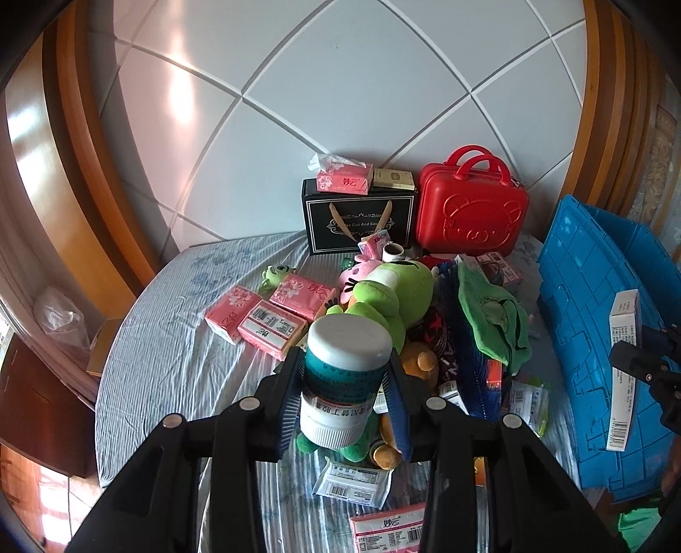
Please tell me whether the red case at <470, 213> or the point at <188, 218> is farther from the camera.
It would be the point at <188, 218>.
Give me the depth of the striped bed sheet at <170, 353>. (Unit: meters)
Maybe 0.489 m.
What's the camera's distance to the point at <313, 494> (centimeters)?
About 31.4 cm.
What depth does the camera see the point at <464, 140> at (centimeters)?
Somewhere near 58.3 cm.
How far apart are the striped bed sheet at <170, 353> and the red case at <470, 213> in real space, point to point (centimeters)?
Approximately 76.0 cm.
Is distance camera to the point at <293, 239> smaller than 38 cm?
no
